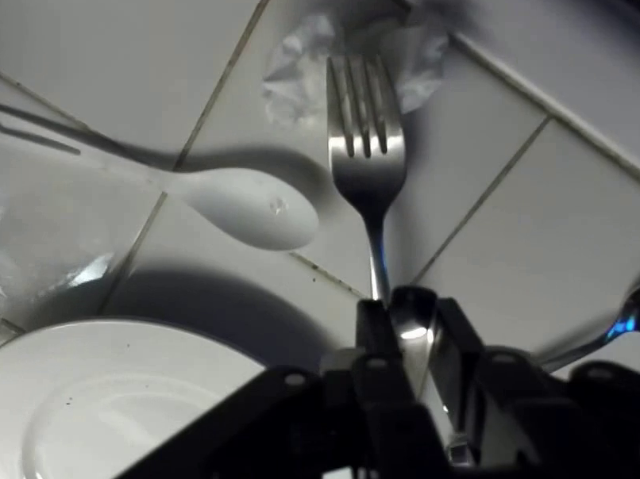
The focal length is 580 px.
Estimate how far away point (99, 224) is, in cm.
25.6
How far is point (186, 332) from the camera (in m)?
0.248
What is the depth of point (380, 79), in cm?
19.8
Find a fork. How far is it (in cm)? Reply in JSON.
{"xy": [363, 111], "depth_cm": 20.1}
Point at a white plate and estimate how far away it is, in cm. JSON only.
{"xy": [84, 392], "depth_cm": 28.3}
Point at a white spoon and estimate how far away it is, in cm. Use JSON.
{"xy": [243, 198], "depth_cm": 23.6}
